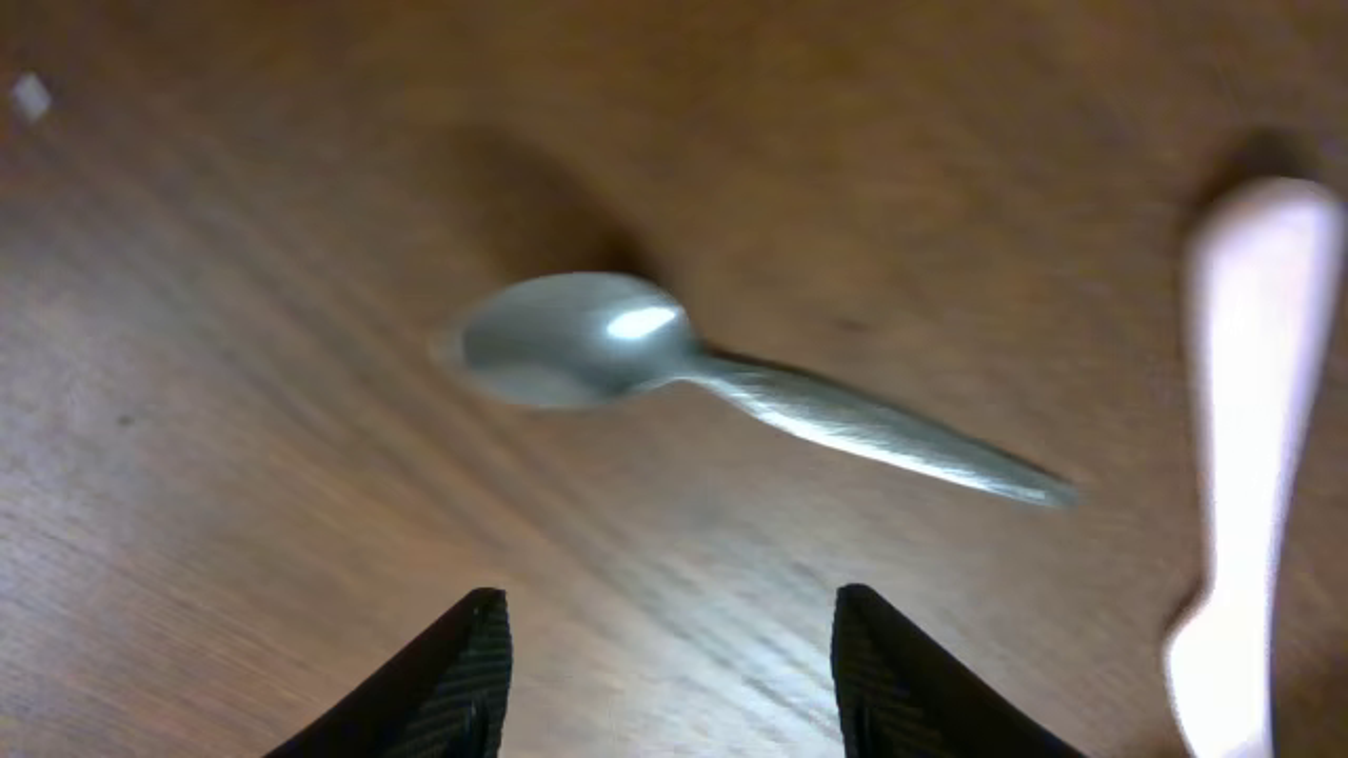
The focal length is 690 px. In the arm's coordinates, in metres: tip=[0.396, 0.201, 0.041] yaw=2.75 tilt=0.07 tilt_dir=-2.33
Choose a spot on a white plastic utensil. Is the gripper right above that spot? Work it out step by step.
White plastic utensil: pixel (1266, 251)
Spot straight below the gripper: (666, 450)
Error right in the image ≈ 0.109 m
Error up in the image ≈ 0.044 m
Image right, in the arm's axes = (cos(yaw), sin(yaw)) = (cos(2.75), sin(2.75)) = (-0.924, 0.382)
Image up, in the arm's axes = (-sin(yaw), cos(yaw)) = (-0.382, -0.924)
Move = error right × image right + error up × image up = 0.109 × (-0.924, 0.382) + 0.044 × (-0.382, -0.924) = (-0.118, 0.001) m
Target = tip + move = (0.396, 0.201) + (-0.118, 0.001) = (0.278, 0.202) m
Distance to move = √((-0.118)² + 0.001²) = 0.118 m
Lined up (within 0.02 m)? 0.118 ≥ 0.02, so no
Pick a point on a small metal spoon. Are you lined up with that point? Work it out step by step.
Small metal spoon: pixel (578, 340)
Spot straight below the gripper: (666, 450)
Error right in the image ≈ -0.017 m
Error up in the image ≈ 0.025 m
Image right, in the arm's axes = (cos(yaw), sin(yaw)) = (cos(2.75), sin(2.75)) = (-0.924, 0.382)
Image up, in the arm's axes = (-sin(yaw), cos(yaw)) = (-0.382, -0.924)
Move = error right × image right + error up × image up = -0.017 × (-0.924, 0.382) + 0.025 × (-0.382, -0.924) = (0.006, -0.030) m
Target = tip + move = (0.396, 0.201) + (0.006, -0.030) = (0.402, 0.171) m
Distance to move = √(0.006² + (-0.030)²) = 0.031 m
Lined up (within 0.02 m)? 0.031 ≥ 0.02, so no
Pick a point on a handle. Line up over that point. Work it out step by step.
Handle: pixel (793, 401)
Spot straight below the gripper: (666, 450)
Error right in the image ≈ 0.025 m
Error up in the image ≈ 0.012 m
Image right, in the arm's axes = (cos(yaw), sin(yaw)) = (cos(2.75), sin(2.75)) = (-0.924, 0.382)
Image up, in the arm's axes = (-sin(yaw), cos(yaw)) = (-0.382, -0.924)
Move = error right × image right + error up × image up = 0.025 × (-0.924, 0.382) + 0.012 × (-0.382, -0.924) = (-0.028, -0.002) m
Target = tip + move = (0.396, 0.201) + (-0.028, -0.002) = (0.368, 0.199) m
Distance to move = √((-0.028)² + (-0.002)²) = 0.028 m
Lined up before moving (within 0.02 m)? 0.028 ≥ 0.02, so no
